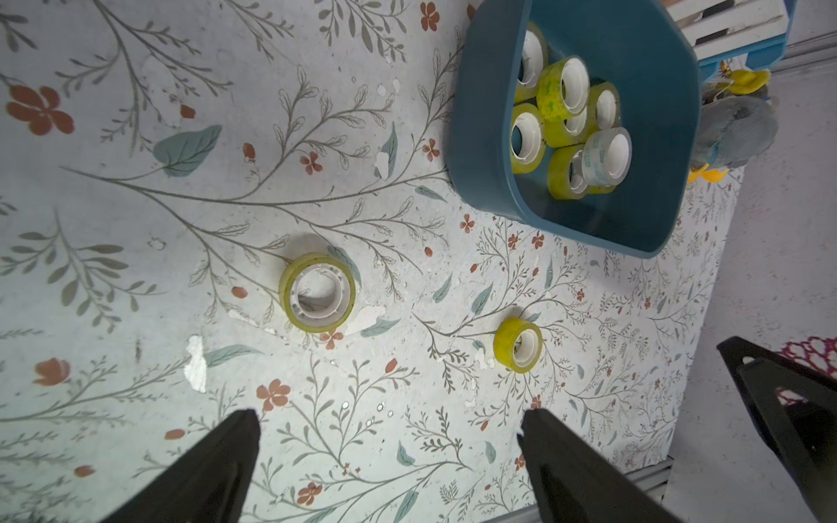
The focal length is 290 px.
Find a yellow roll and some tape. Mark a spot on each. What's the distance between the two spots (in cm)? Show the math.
Yellow roll: pixel (518, 342), depth: about 28.4 cm
Tape: pixel (315, 282), depth: about 18.6 cm
Difference across the image: about 18.1 cm
Depth difference = 28.4 - 18.6 = 9.8 cm
Total distance = sqrt(difference across the image^2 + depth difference^2) = sqrt(18.1^2 + 9.8^2) = 20.6 cm
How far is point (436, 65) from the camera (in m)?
0.210
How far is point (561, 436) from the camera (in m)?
0.077
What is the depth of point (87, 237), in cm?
13.2
